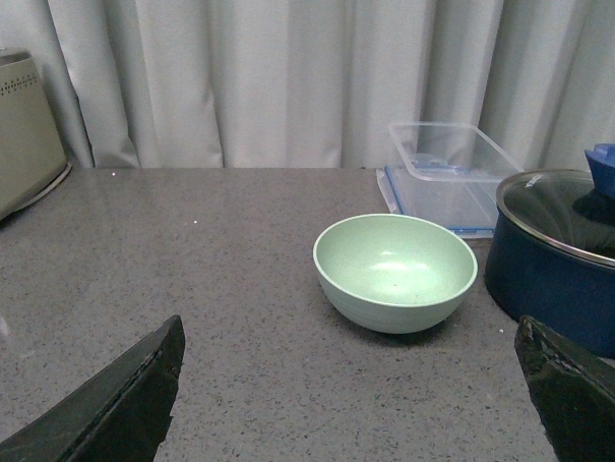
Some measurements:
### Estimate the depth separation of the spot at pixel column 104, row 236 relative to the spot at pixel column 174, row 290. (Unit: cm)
9.6 cm.

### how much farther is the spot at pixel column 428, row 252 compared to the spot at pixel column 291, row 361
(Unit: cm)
7.1 cm.

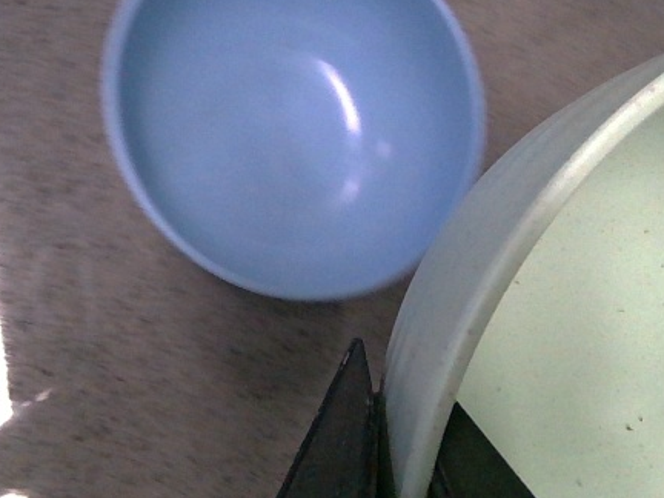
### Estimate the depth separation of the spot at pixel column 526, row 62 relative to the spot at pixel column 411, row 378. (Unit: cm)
22.5 cm.

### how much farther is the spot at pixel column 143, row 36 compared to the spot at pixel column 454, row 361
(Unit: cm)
13.6 cm.

